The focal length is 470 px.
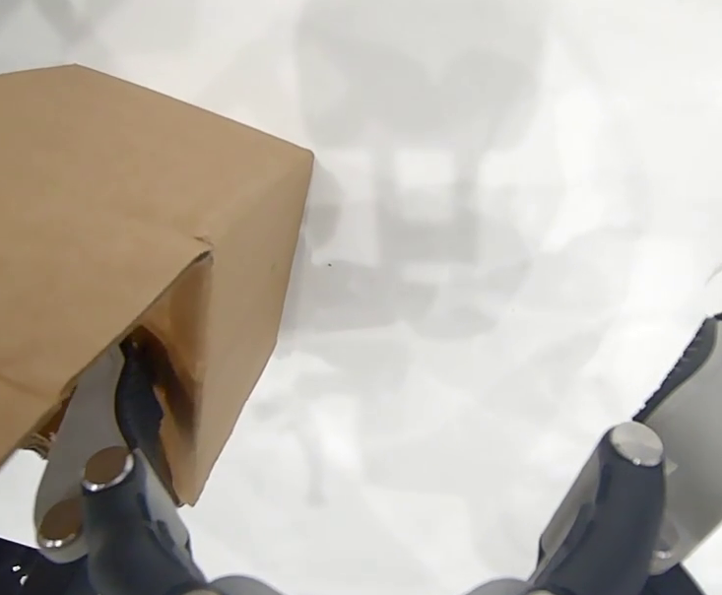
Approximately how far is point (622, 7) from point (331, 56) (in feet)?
0.27

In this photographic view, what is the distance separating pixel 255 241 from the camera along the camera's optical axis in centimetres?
11.5

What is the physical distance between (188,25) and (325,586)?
29.4 cm

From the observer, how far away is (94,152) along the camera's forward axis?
0.10 metres

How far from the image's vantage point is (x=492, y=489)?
220 mm

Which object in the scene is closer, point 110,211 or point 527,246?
point 110,211

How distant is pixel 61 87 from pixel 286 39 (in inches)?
2.38

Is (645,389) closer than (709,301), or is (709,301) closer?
(709,301)

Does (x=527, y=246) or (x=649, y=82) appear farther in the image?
(x=527, y=246)

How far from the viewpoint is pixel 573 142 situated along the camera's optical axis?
0.462 feet

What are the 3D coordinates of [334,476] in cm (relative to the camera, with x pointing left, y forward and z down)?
(1.6, 23.0, 8.9)

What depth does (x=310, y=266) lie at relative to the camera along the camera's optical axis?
0.573 feet

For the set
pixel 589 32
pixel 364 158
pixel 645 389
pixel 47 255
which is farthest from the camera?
pixel 645 389

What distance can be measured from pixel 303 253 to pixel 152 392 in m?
0.08

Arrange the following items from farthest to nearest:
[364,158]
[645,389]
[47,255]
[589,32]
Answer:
1. [645,389]
2. [364,158]
3. [589,32]
4. [47,255]

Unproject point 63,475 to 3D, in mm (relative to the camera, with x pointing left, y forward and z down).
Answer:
(55, 86, 33)

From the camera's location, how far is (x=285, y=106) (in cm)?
14.8

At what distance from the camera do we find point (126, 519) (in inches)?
2.83

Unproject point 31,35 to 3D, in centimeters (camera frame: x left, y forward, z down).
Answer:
(10.4, 14.7, -8.1)

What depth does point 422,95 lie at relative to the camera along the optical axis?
0.14 meters

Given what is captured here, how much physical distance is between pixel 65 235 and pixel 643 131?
14.9cm

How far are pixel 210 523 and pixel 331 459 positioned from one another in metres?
0.09

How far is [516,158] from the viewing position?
146 mm
